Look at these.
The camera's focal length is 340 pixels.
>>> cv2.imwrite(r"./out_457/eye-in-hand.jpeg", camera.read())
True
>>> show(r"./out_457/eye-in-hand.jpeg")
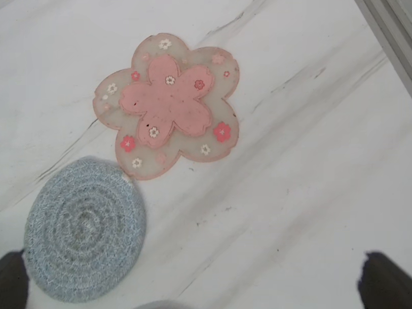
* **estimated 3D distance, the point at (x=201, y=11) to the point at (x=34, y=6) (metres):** 0.216
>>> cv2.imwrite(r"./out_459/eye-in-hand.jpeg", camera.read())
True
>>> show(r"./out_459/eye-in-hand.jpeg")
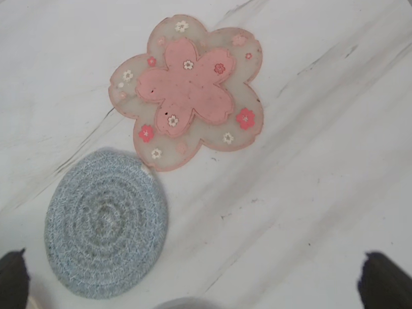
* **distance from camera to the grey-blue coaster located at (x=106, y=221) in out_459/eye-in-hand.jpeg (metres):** 0.296
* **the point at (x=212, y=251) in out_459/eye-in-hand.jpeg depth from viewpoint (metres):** 0.283
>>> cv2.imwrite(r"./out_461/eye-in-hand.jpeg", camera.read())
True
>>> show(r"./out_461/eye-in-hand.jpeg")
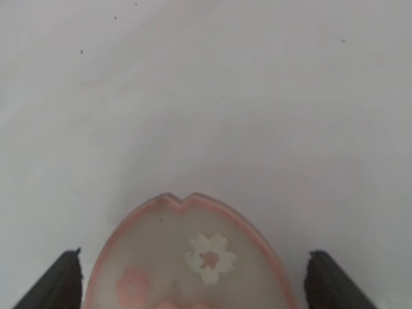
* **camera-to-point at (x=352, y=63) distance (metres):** 0.099
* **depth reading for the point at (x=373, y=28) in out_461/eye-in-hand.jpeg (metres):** 0.097
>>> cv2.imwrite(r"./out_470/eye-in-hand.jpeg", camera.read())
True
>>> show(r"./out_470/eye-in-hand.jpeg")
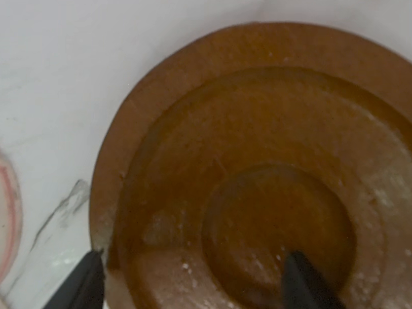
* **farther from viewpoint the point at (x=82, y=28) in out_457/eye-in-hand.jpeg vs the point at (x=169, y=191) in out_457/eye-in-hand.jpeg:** point at (x=82, y=28) in out_457/eye-in-hand.jpeg
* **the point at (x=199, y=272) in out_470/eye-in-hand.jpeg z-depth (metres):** 0.109
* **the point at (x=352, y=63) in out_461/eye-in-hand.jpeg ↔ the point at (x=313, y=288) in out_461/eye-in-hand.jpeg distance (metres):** 0.060
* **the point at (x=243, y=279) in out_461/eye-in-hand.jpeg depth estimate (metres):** 0.110
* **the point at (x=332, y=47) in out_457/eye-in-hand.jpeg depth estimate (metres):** 0.349
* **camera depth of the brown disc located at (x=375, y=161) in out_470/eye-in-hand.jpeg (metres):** 0.092
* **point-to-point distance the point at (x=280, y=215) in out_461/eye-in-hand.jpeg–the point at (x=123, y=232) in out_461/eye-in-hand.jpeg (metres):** 0.050
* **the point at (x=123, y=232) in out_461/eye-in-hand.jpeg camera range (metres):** 0.115
